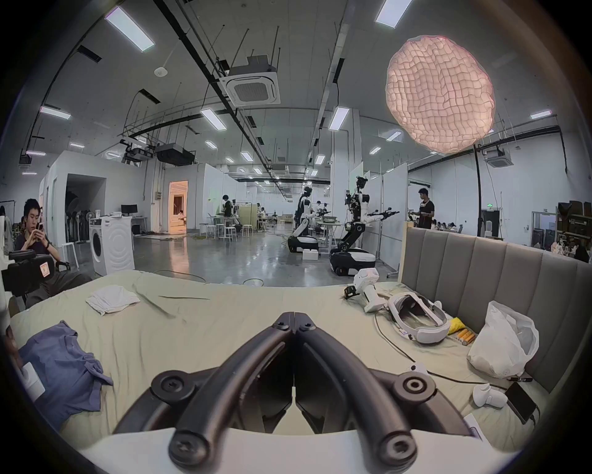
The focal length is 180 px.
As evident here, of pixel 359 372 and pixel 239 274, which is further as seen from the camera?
pixel 239 274

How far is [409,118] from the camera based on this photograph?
34.78 inches

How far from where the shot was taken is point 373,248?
3.552 metres

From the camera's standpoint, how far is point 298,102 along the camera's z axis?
15.724 ft

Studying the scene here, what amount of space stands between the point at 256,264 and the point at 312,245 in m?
1.371

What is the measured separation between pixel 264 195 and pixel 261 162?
5.089 feet

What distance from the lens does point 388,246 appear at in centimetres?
292.4

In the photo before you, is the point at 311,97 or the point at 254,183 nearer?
the point at 311,97

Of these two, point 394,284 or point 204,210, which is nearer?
point 394,284

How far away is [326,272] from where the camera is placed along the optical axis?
105.70 inches

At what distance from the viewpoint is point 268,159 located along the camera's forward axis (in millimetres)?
7367

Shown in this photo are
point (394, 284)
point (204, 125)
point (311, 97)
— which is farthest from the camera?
point (204, 125)

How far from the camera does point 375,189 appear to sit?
345.6cm

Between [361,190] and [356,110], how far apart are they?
4.741 metres

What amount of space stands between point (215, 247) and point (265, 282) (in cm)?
258.8

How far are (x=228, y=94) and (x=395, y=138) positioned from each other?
20.989 ft

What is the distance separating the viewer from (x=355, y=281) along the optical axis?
31.08 inches

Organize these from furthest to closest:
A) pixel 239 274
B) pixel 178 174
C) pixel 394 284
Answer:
pixel 178 174, pixel 239 274, pixel 394 284

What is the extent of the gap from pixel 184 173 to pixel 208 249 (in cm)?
445.2

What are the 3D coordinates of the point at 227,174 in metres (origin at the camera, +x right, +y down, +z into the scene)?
(-2.975, -2.685, 6.866)

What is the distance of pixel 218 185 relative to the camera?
269.72 inches

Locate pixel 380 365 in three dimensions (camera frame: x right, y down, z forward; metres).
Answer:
(0.234, 0.354, 0.363)

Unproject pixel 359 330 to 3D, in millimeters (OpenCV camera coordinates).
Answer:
(227, 331, 545)
